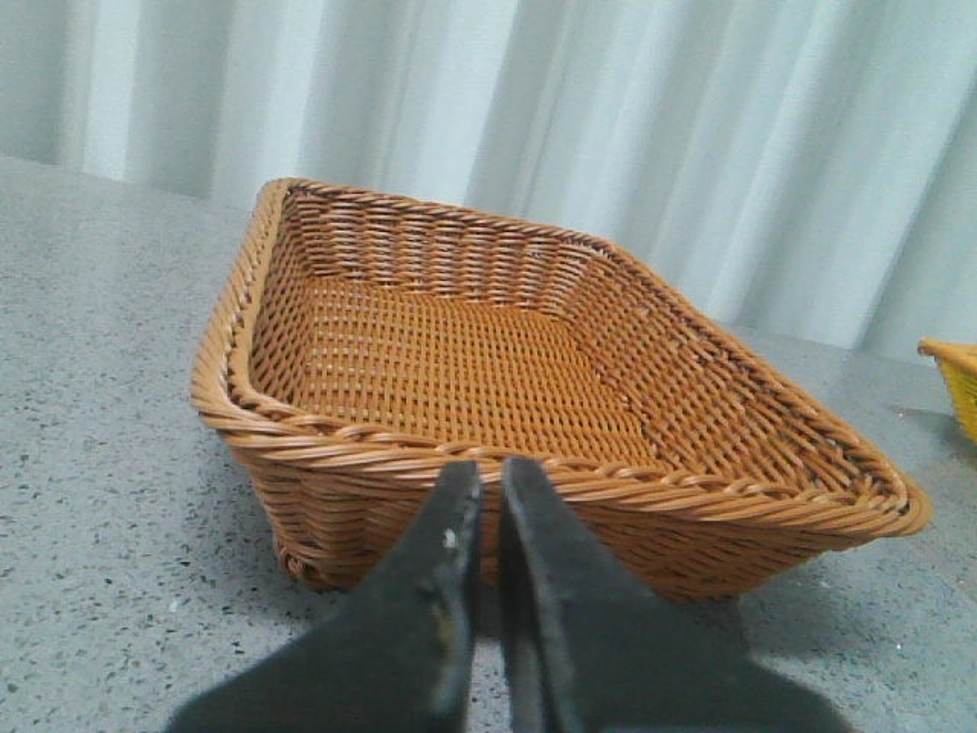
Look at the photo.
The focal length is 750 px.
Q1. Forward distance along the approach axis, fingertips to the brown basket at (391, 336) in inches? Digits only.
A1. 11.1

Q2. What lateral offset separates the brown basket at (391, 336) from the gripper's fingertips in inches? Digits only. Use signs: + is right.
A2. -1.9

